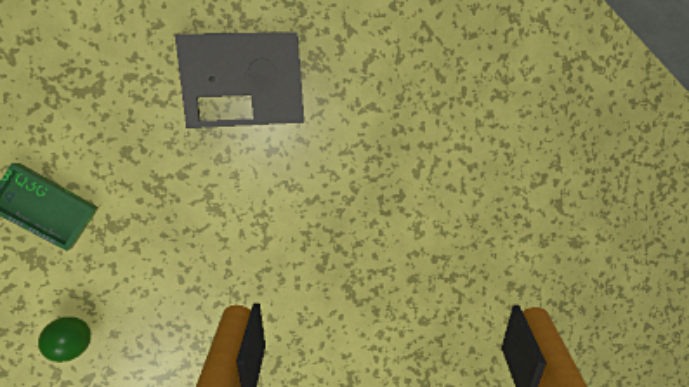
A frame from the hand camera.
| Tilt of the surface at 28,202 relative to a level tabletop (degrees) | 0 deg |
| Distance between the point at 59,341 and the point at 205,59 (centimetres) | 27.5 cm |
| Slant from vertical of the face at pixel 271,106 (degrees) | 90 deg |
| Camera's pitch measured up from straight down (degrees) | 11 deg |
